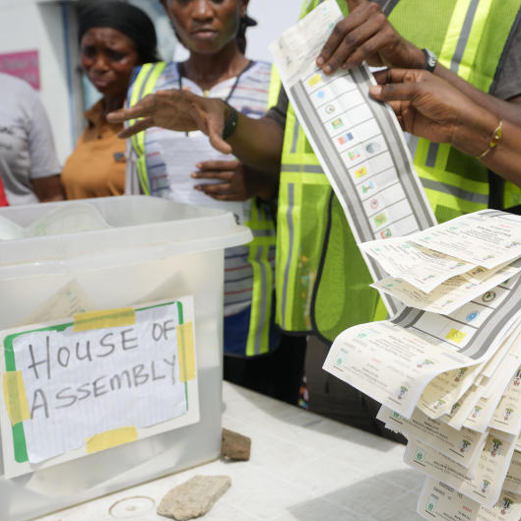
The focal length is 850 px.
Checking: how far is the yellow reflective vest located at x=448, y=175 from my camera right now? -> around 129.6 cm
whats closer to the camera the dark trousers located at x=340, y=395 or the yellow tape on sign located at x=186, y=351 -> the yellow tape on sign
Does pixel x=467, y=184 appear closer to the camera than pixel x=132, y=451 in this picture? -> no
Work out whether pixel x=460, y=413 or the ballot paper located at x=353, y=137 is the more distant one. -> the ballot paper located at x=353, y=137
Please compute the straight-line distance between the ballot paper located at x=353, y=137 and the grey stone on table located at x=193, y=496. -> around 52.9 cm
